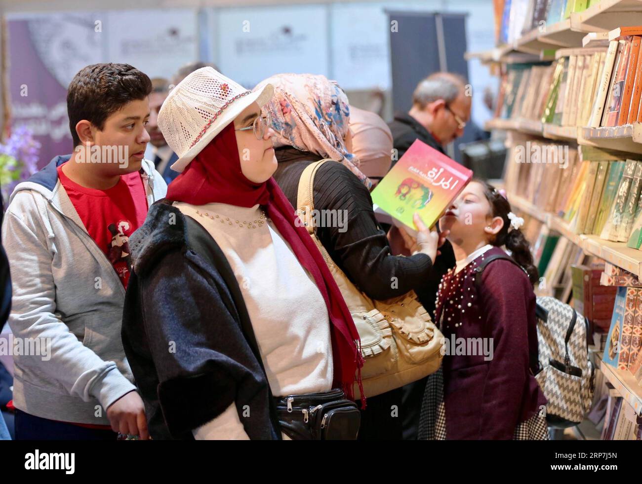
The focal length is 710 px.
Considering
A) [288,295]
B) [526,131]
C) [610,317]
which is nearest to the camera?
[288,295]

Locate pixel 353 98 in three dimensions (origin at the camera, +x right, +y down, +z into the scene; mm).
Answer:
(387, -1722, 8477)

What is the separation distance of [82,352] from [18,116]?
6.12 metres

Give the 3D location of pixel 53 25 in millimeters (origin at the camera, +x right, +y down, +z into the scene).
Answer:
(-2781, -2245, 7344)

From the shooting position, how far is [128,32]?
24.6 feet

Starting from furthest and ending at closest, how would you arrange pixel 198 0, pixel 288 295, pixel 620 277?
1. pixel 198 0
2. pixel 620 277
3. pixel 288 295

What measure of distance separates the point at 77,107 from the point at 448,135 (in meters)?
2.78

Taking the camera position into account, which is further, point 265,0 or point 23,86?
point 265,0

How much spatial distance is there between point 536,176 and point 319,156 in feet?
8.03

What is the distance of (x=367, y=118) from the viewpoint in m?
2.90

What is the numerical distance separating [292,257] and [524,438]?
1202 mm

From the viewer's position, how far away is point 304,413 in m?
1.83

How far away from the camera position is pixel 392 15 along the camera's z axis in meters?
5.54

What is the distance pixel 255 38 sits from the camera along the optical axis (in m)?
8.32

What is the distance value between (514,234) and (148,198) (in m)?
1.46

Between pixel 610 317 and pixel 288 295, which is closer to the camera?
pixel 288 295

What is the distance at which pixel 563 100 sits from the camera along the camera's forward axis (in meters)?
3.51

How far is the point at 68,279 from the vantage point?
6.57 ft

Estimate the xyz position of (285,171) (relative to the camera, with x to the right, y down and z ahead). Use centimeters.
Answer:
(-12, -23, 230)

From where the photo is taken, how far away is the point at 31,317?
1921 mm

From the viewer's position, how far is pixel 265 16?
835 cm

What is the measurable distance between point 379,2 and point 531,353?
6.78m

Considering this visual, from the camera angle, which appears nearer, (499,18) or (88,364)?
(88,364)
